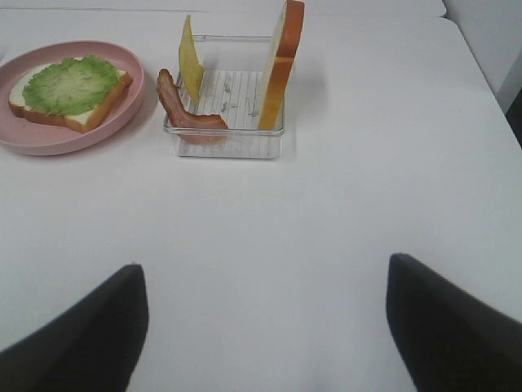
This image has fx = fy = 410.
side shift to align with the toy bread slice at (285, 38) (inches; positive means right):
1.3
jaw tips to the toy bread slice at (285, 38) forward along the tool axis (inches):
13.1
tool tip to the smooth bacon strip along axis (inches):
13.6
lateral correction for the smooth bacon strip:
left
